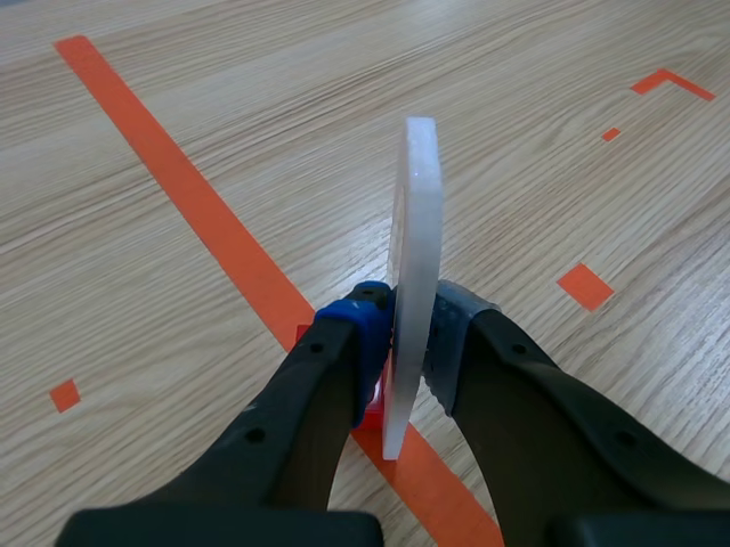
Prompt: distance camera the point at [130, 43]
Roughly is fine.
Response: 29 cm or so.

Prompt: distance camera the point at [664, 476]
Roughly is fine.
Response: 7 cm or so.

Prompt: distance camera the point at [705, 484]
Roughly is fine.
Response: 7 cm or so.

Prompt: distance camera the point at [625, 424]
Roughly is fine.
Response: 8 cm or so.

